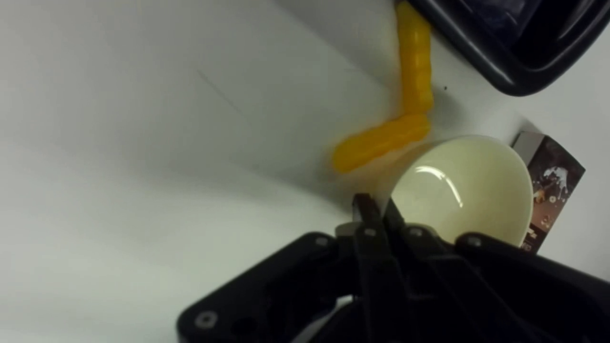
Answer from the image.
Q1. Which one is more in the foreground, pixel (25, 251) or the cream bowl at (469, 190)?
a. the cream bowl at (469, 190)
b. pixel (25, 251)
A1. b. pixel (25, 251)

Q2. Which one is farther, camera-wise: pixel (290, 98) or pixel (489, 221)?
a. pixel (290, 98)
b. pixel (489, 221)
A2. b. pixel (489, 221)

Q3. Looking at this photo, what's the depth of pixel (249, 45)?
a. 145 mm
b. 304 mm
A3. a. 145 mm

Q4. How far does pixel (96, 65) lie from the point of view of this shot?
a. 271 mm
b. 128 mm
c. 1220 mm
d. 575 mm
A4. b. 128 mm

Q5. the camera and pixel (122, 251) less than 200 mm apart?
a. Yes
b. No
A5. a. Yes

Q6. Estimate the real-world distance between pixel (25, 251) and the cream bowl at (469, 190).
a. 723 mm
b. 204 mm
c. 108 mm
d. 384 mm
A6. b. 204 mm

